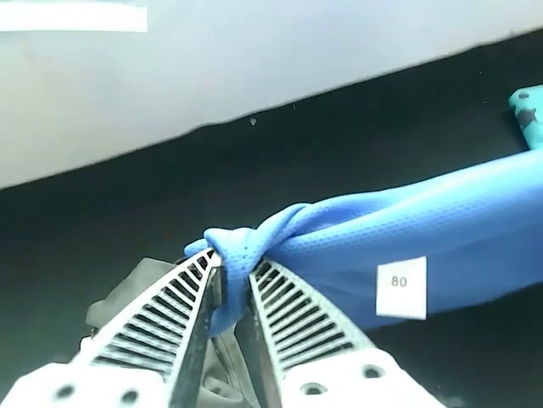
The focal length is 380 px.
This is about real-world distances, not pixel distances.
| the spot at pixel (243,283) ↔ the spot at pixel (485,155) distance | 527 millimetres |
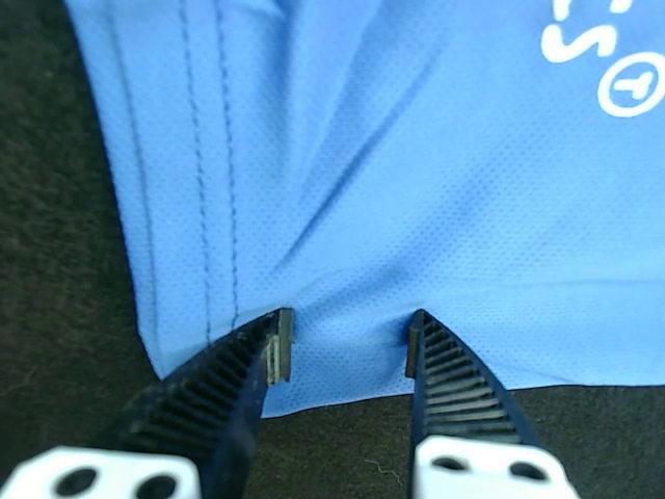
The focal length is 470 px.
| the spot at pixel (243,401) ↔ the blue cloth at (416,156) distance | 69 millimetres |
